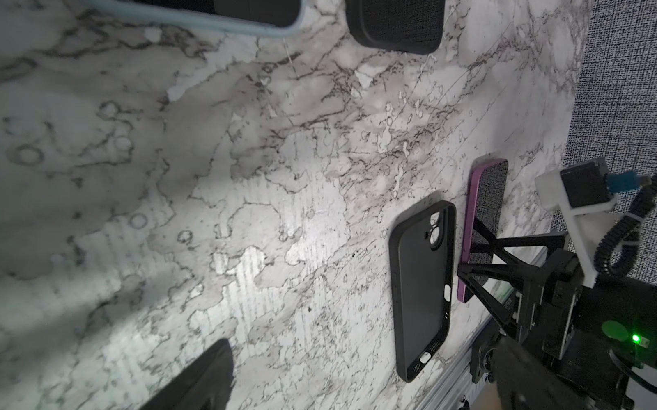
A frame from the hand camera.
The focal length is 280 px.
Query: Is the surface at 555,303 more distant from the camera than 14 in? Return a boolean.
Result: false
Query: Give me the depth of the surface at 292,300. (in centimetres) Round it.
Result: That's 16 cm.
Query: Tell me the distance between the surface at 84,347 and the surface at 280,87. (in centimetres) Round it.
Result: roughly 11 cm
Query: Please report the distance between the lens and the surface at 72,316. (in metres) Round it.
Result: Approximately 0.10 m.
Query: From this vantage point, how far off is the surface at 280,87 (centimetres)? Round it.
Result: 12 cm or so.
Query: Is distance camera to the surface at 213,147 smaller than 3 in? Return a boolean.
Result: false
